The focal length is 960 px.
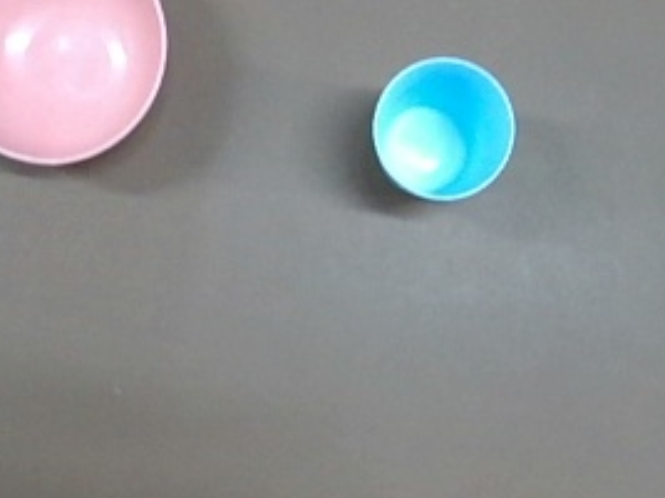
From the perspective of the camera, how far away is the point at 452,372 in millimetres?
603

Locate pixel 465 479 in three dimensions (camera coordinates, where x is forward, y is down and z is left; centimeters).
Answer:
(60.1, 14.7, -8.5)

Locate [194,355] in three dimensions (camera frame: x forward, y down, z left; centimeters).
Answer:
(59.7, 6.7, 8.6)

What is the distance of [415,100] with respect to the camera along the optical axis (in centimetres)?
59.1

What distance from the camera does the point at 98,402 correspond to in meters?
0.594

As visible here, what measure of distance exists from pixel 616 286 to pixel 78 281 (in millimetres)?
337

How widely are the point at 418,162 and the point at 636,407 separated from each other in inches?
8.23

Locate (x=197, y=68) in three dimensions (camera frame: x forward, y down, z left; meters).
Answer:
(0.604, -0.110, 0.083)

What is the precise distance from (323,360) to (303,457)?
2.47 inches

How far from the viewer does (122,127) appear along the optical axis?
0.574m

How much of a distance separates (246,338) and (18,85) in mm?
204

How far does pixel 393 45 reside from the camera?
23.97 inches

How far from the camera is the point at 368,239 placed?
0.604 metres

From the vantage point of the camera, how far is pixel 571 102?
0.612m

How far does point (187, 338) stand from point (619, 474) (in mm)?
289

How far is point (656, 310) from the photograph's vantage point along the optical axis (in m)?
0.609

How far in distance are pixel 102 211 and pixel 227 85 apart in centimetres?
10.9

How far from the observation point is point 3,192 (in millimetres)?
596
